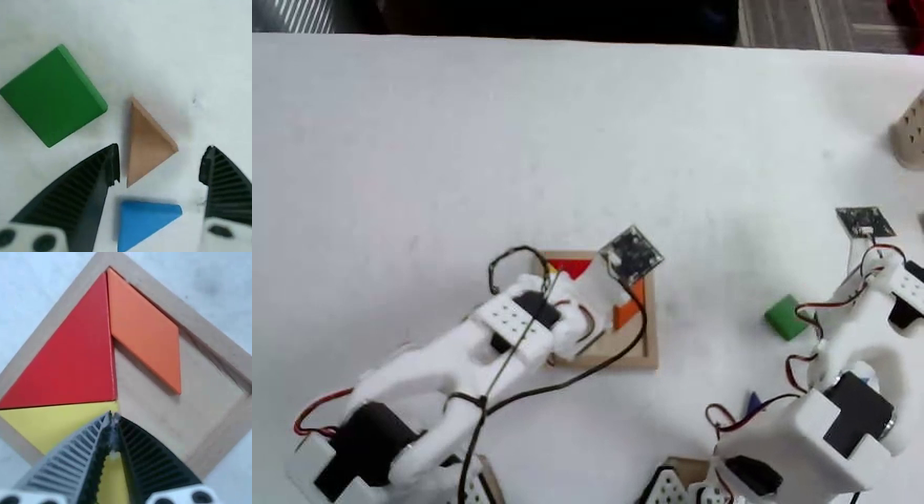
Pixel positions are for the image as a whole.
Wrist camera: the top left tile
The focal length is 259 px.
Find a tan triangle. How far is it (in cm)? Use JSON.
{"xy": [147, 143], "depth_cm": 13.9}
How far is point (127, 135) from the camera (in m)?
0.143
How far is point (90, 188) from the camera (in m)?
0.098
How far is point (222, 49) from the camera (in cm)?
12.7
